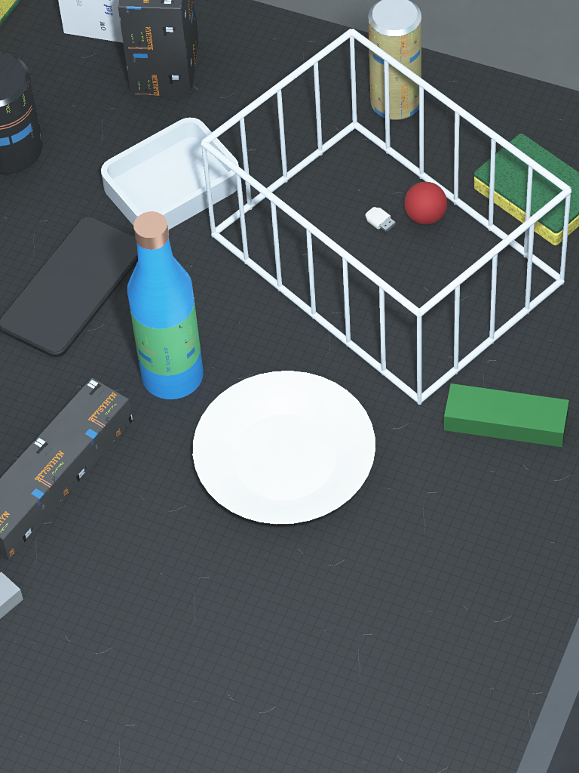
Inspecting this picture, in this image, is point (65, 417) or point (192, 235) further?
point (192, 235)

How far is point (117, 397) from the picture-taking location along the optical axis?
231.8 centimetres

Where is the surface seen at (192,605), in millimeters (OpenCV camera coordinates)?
(-88, 198, 2230)

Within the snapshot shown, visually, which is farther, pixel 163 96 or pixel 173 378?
pixel 163 96

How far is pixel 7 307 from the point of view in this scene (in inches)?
95.74

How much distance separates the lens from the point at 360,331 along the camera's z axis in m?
2.396

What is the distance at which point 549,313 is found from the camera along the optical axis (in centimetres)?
239.8

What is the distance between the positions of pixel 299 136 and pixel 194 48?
155mm

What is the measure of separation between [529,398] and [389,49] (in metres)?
0.395

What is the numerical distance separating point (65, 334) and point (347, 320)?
0.916 ft

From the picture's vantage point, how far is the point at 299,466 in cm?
230.5

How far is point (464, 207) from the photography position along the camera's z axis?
2.469 metres

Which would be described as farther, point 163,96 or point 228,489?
point 163,96

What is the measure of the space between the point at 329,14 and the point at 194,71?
89.0 centimetres

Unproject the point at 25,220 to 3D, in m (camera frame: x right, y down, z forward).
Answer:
(-0.268, -0.168, 2.494)

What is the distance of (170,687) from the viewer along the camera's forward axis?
2.184 meters

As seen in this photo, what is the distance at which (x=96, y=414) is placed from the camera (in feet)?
7.572
